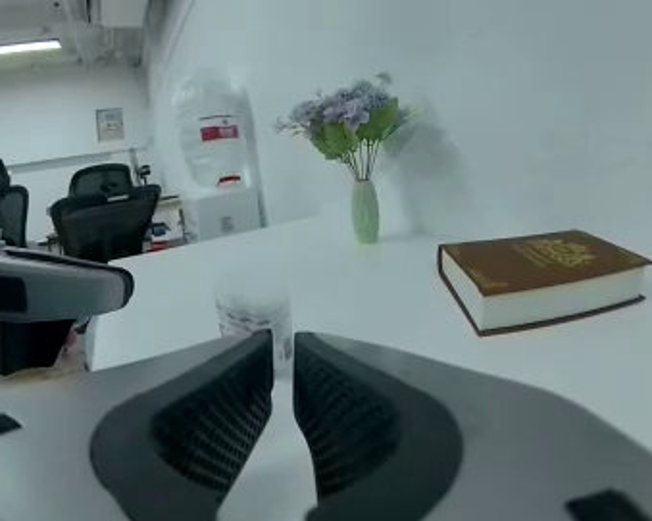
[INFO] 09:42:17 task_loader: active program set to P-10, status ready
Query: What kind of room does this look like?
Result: It looks like an office, with desk chairs and a water dispenser in the background.
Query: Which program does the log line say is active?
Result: The active program is P-10.
Query: Is pixel [168, 110] further back in the scene than pixel [518, 248]? Write 1 for yes and 0 for no.
Result: 1
Query: More than 390 mm between the camera and the container near [252, 316]? Write 1 for yes and 0 for no.
Result: 0
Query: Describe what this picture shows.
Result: A dark gripper points over a white table holding a brown book, a green vase of purple flowers and a whitish see-through container, with office chairs and a water dispenser behind.
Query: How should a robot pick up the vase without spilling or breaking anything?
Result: Grip it gently and keep it upright.
Query: Which one is farther, camera-wise: pixel [402, 166] or pixel [189, 81]?
Result: Pixel [189, 81].
Query: camera to pixel [189, 12] distance pls
Result: 1492 mm.
